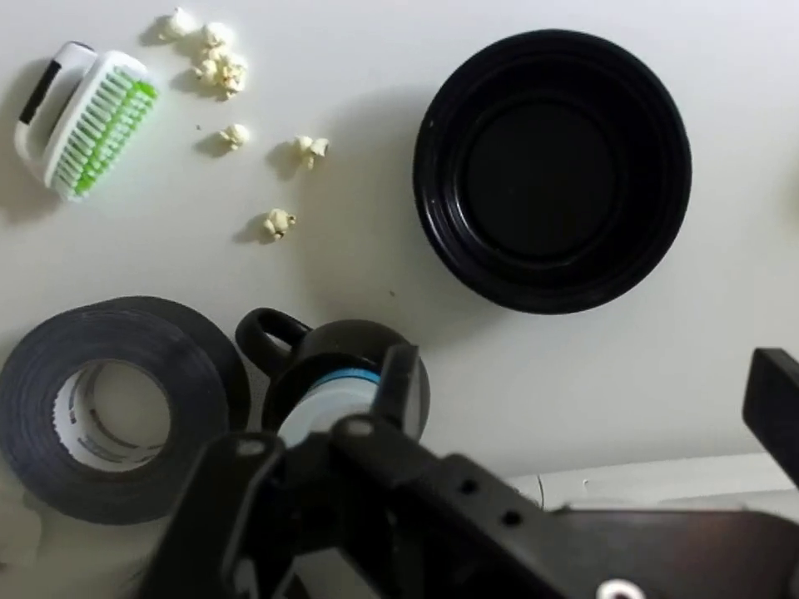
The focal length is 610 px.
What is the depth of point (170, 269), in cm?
44.5
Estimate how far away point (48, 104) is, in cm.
40.7
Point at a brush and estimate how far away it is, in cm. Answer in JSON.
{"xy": [100, 121], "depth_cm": 39.7}
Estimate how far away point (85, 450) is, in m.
0.424
